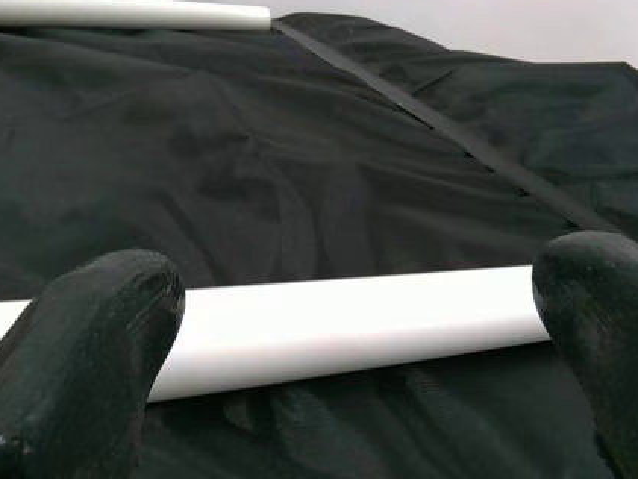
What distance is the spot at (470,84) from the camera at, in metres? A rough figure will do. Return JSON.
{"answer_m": 0.42}
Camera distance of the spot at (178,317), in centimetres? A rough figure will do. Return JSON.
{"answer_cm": 10}
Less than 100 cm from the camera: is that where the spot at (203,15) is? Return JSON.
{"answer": true}
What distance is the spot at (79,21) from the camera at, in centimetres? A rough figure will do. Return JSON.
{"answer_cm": 55}
